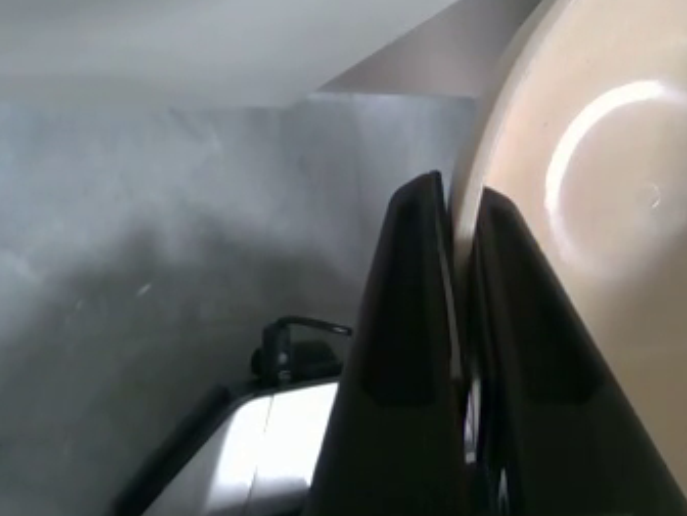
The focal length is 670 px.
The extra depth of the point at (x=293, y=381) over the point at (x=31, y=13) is 0.179 m.
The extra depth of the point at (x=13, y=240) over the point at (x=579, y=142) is 0.499 m.
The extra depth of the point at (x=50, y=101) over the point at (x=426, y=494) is 0.533 m.
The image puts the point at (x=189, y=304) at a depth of 0.721 m.
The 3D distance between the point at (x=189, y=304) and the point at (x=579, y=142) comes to 0.617 m.
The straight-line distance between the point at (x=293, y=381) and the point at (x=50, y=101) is 0.325 m.
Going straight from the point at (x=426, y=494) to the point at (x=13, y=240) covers 0.660 m.
